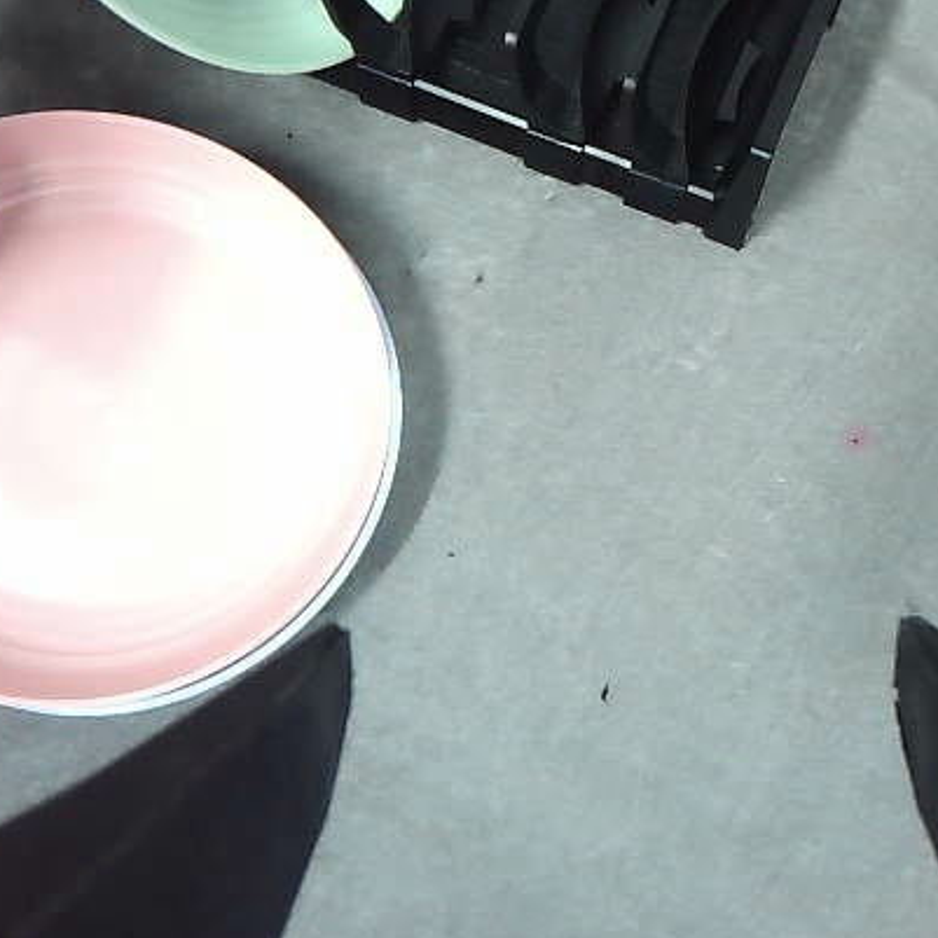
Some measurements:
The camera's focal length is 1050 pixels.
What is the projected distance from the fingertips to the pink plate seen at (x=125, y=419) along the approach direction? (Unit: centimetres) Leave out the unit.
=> 25.9
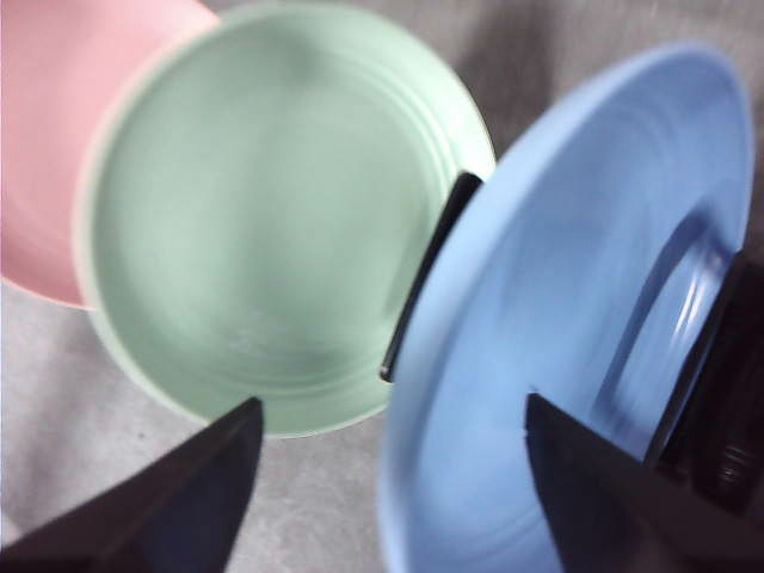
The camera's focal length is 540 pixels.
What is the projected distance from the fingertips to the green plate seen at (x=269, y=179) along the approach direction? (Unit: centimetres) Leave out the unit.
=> 15.6
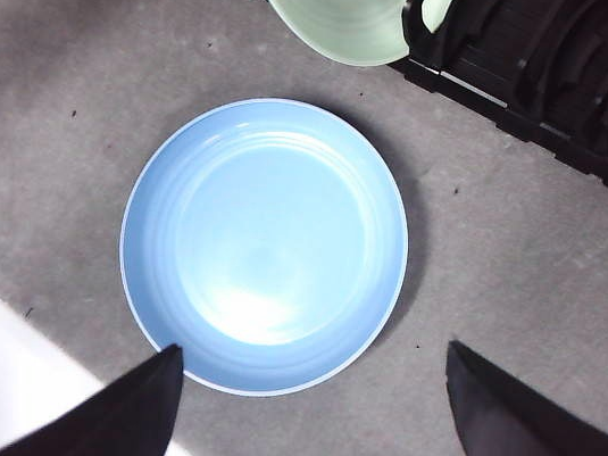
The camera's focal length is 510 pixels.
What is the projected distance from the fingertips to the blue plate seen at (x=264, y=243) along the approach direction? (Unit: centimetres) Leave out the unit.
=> 23.4
